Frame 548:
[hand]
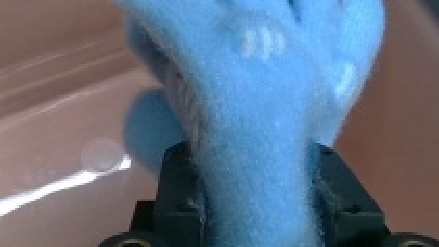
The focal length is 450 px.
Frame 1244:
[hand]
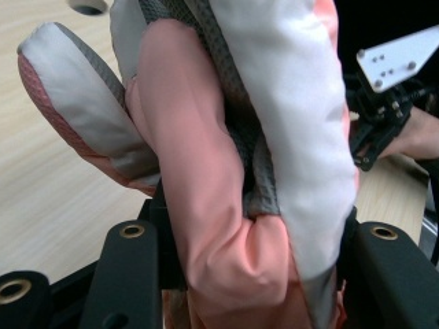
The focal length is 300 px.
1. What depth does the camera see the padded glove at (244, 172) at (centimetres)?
It's 7.5 cm away.
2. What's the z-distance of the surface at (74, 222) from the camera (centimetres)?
About 23.8 cm from the camera.
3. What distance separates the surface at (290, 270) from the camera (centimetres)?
About 6.9 cm.
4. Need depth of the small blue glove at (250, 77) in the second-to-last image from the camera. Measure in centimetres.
It's about 9.0 cm away.
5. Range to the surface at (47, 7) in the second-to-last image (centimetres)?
I'd say 16.4 cm.
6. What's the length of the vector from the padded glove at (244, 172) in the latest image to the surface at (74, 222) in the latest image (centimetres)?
The distance is about 20.9 cm.
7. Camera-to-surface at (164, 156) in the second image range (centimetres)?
7.1 cm or so.
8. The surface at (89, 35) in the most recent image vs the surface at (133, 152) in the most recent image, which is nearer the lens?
The surface at (133, 152) in the most recent image is in front.
